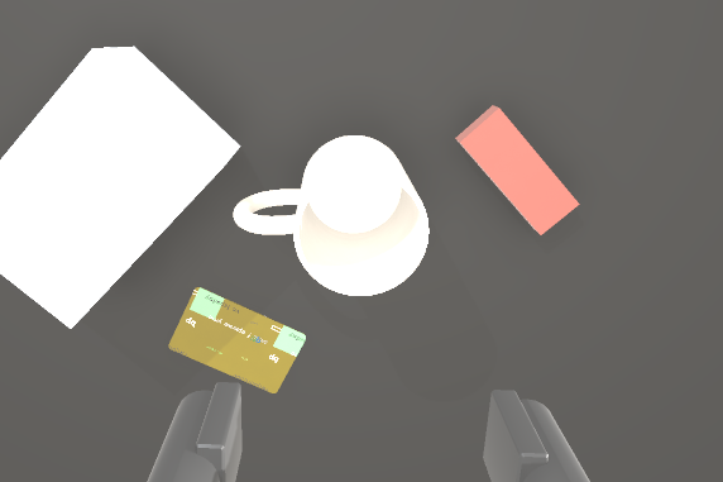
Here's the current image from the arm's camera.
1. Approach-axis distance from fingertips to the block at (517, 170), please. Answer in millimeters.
253 mm
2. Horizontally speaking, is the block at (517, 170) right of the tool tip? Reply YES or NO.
YES
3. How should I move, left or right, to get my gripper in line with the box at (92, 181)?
Left
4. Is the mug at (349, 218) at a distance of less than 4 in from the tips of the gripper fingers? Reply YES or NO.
NO
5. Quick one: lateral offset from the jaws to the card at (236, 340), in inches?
Left: 3.0 in
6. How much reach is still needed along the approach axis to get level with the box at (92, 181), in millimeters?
198 mm
